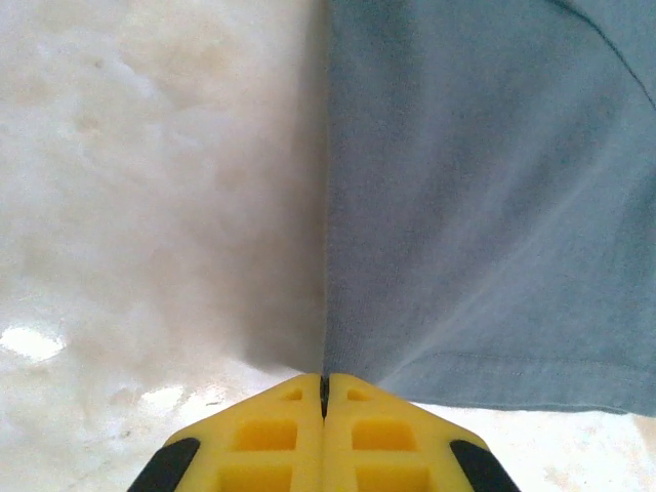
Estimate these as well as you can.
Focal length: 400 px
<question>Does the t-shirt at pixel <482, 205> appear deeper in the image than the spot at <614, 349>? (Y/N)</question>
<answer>N.</answer>
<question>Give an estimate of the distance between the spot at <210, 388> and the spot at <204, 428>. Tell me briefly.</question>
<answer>Around 74 mm.</answer>
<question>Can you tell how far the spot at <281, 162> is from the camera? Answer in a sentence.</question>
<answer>That's 137 mm.</answer>
